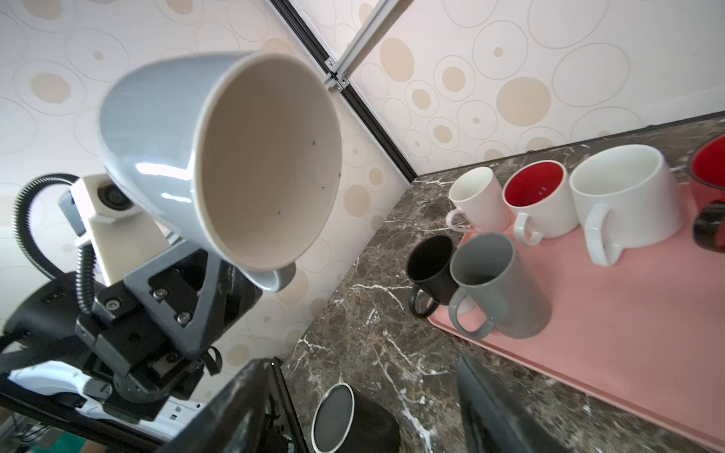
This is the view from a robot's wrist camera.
range to the surface at (122, 355) = 14.9 centimeters
the surface at (122, 355) ↔ the surface at (191, 114) distance = 15.8 centimeters
closer: the surface at (190, 388) or the surface at (588, 191) = the surface at (190, 388)
the surface at (191, 114) distance to camera = 7.1 centimeters
the surface at (426, 339) depth from viewpoint = 43.3 centimeters
camera depth of the surface at (111, 143) = 9.5 centimeters
